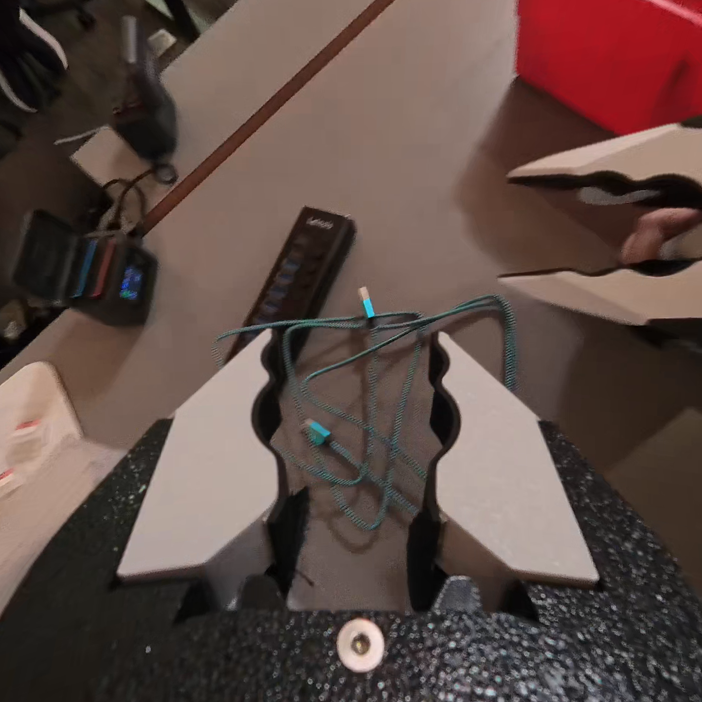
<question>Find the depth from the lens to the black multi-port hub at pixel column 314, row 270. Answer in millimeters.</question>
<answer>331 millimeters</answer>
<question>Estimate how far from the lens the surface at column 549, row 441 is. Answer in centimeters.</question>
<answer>8.5 centimeters</answer>
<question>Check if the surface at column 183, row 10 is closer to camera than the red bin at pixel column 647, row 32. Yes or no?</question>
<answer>no</answer>
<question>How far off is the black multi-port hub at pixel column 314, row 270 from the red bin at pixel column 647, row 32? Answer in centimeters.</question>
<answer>26.5 centimeters</answer>
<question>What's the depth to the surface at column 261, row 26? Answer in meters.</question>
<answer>0.481 meters</answer>
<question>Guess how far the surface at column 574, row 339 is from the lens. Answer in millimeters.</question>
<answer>289 millimeters</answer>
